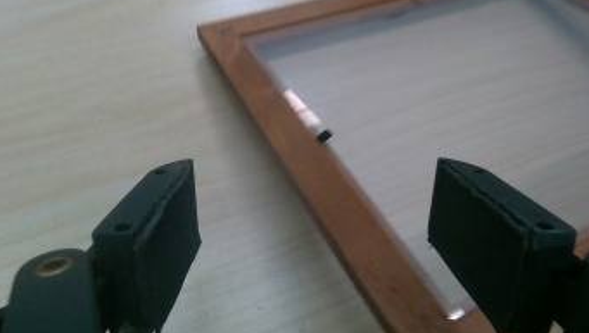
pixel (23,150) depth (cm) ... 16.3
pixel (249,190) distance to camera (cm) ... 17.2
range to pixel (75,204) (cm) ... 15.5
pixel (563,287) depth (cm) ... 7.3
